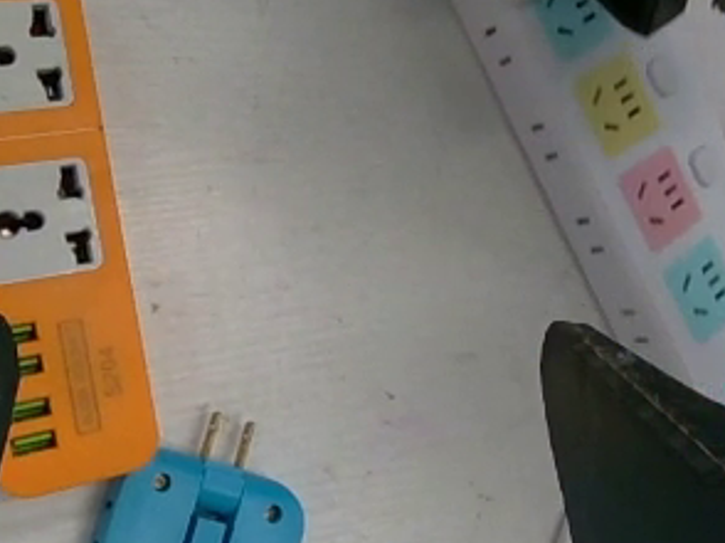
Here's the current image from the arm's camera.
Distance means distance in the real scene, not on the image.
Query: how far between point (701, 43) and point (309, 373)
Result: 25.4cm.
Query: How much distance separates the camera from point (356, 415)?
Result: 35.6cm.
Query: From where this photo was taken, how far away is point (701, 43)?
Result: 45.8cm.
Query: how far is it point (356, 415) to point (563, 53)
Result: 16.1cm.
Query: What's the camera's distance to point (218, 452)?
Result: 32.9cm.
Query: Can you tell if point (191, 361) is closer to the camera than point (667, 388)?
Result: No.
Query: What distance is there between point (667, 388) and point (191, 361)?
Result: 23.4cm.
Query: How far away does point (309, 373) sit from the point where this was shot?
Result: 34.8cm.
